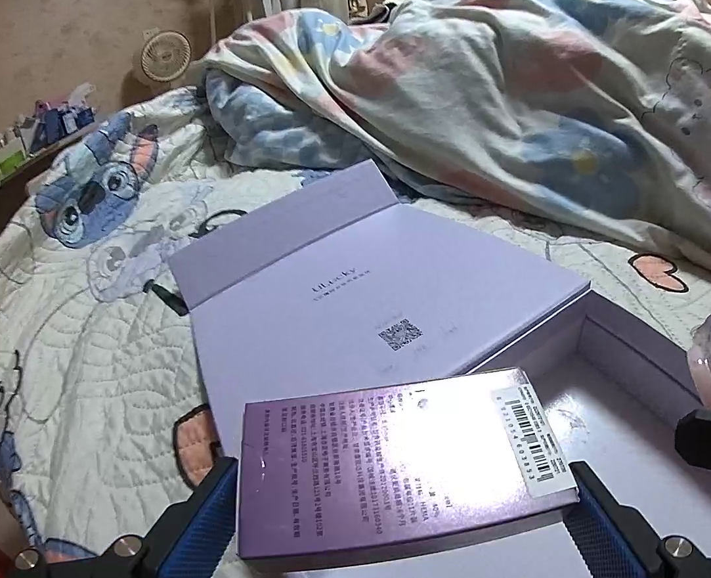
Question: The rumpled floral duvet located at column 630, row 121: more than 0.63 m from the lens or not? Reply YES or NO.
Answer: NO

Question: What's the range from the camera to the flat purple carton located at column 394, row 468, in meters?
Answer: 0.097 m

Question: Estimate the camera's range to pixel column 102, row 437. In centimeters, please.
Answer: 23.8 cm

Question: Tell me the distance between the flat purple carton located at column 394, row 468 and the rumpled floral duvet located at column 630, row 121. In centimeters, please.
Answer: 39.7 cm

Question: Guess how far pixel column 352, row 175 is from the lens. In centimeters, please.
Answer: 39.1 cm

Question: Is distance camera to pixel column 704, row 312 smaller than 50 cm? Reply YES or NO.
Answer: YES

